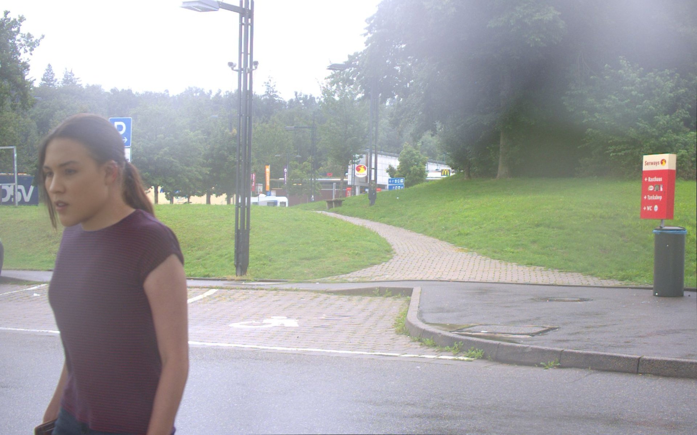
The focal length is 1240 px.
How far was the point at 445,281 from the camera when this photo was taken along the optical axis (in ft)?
67.5

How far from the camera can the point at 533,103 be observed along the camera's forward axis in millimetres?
45580

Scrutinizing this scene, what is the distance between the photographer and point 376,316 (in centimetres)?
1662

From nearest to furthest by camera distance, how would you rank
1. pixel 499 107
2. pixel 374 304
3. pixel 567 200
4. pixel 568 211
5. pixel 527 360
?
pixel 527 360
pixel 374 304
pixel 568 211
pixel 567 200
pixel 499 107

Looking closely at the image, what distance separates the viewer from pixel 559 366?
11.2m

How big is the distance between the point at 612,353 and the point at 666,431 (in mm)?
3141

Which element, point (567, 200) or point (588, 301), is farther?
point (567, 200)

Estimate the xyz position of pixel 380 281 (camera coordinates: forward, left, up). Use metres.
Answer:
(21.39, -0.59, -1.17)

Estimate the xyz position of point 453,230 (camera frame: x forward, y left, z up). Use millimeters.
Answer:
(31982, -2772, -450)

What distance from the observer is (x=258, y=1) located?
2329cm

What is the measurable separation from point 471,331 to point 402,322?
229 centimetres

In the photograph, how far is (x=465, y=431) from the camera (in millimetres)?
8296

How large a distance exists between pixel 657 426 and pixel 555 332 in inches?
174

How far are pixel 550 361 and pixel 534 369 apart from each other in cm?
20

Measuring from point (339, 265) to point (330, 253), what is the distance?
1.17m

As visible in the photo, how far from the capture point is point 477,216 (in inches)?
1341

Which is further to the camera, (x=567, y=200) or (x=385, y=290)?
(x=567, y=200)

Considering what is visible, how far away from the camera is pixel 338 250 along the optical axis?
25.4 metres

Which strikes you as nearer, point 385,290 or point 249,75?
point 385,290

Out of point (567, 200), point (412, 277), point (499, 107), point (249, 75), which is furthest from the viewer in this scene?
point (499, 107)

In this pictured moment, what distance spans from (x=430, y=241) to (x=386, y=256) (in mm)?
4578

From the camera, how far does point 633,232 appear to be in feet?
93.9

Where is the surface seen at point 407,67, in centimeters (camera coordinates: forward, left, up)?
(4730, -231, 549)
